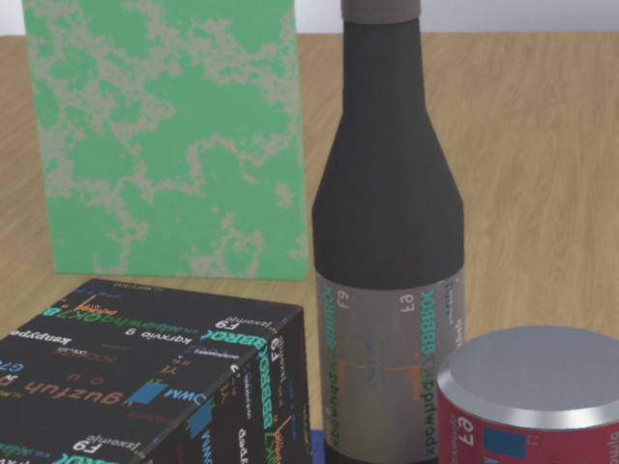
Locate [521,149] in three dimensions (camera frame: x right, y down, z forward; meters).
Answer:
(0.549, -0.214, 3.590)

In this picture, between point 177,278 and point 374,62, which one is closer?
point 374,62

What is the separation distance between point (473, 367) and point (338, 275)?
81 mm

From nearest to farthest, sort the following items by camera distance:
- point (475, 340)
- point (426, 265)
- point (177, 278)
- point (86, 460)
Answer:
point (86, 460), point (475, 340), point (426, 265), point (177, 278)

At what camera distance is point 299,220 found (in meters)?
2.780

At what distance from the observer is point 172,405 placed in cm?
25.5

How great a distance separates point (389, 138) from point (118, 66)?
2277 mm

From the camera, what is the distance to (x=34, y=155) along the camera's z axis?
376.4cm

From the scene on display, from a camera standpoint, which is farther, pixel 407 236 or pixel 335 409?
pixel 335 409

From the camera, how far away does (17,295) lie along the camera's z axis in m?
2.836

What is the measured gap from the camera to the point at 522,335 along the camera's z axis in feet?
1.621

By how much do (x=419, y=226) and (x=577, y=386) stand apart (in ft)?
0.313

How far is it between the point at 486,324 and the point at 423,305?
81.90 inches

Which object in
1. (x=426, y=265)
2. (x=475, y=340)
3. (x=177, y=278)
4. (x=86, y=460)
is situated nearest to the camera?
(x=86, y=460)

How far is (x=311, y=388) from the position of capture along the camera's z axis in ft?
7.800

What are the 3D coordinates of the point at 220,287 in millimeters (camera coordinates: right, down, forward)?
(-182, 113, 2819)

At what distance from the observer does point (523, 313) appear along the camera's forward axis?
2.623 meters

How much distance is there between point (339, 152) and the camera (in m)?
0.528

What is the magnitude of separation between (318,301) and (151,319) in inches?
10.29

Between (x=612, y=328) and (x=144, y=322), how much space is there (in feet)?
7.651

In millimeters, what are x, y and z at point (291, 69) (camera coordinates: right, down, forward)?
(-34, -313, 2671)

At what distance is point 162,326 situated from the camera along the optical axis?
28.9 cm

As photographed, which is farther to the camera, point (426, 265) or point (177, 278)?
point (177, 278)
